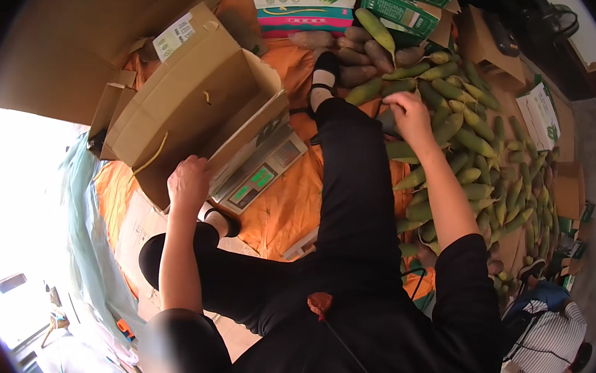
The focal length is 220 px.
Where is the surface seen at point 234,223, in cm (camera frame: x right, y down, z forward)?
(-22.1, 12.9, 73.0)

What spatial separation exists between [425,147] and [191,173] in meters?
0.405

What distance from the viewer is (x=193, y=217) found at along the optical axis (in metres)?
0.332

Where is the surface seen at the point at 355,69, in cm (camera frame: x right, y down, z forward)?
(20.2, -41.8, 67.9)

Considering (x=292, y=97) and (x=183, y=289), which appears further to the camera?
(x=292, y=97)

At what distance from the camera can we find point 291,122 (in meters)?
0.738

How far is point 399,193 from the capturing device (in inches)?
29.87

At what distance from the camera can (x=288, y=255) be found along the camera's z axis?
756 mm

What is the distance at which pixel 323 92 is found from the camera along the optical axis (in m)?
0.615

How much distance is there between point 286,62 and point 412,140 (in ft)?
1.892

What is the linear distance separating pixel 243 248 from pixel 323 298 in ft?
1.816

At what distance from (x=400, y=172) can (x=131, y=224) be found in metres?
1.175

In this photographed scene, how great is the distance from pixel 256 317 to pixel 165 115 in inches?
18.31

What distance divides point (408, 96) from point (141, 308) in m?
1.427

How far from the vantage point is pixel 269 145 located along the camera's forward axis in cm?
64.3

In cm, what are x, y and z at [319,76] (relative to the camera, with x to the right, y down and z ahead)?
(6.4, -35.0, 63.0)

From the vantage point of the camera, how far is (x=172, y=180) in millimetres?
343

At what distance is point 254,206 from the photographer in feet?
2.518

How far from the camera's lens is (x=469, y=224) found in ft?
0.855
